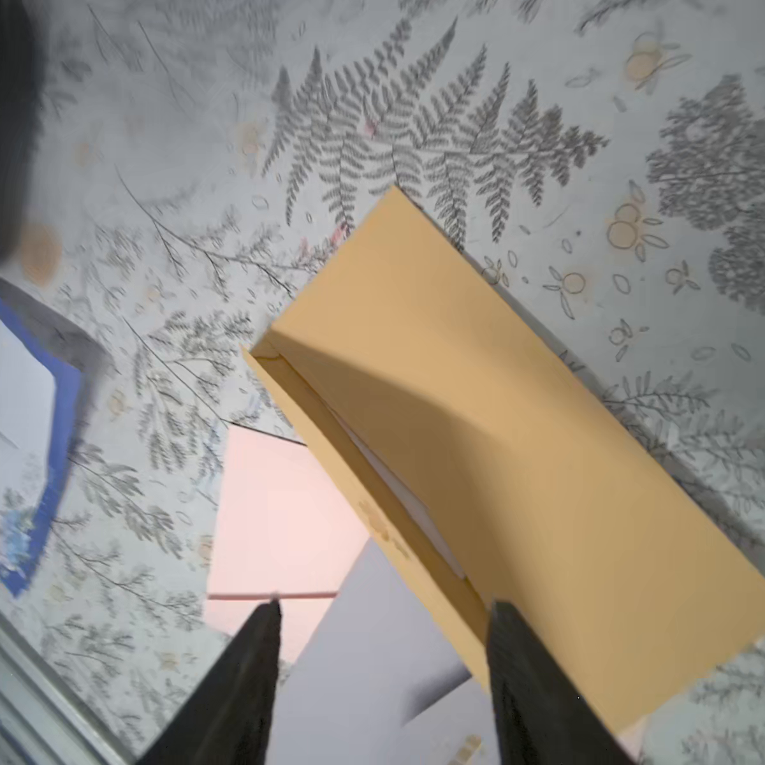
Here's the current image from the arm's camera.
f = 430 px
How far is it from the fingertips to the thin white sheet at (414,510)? 98 mm
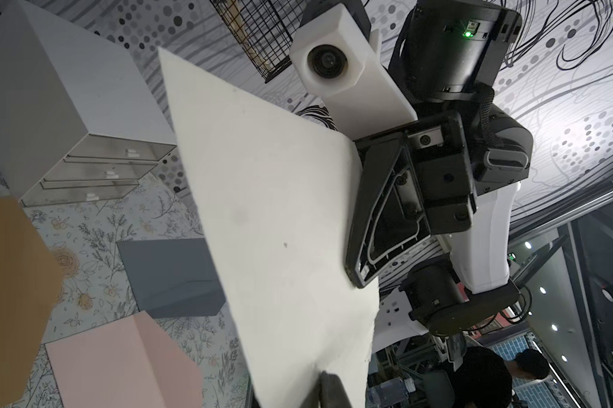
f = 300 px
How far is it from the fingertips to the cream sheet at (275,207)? 54 mm
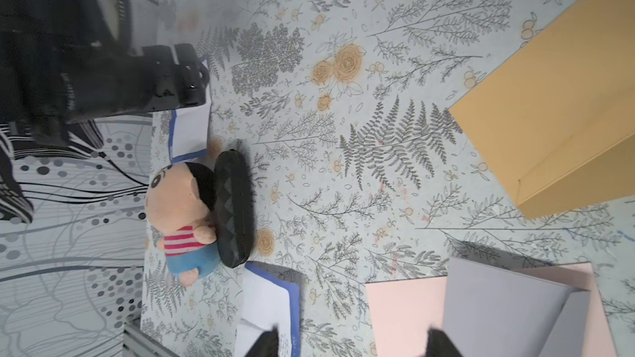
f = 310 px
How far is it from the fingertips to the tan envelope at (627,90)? 288 mm
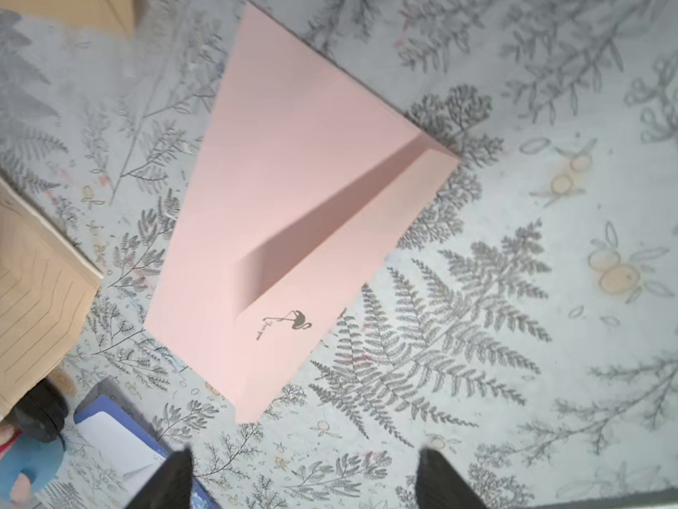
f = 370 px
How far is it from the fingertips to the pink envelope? 120 mm
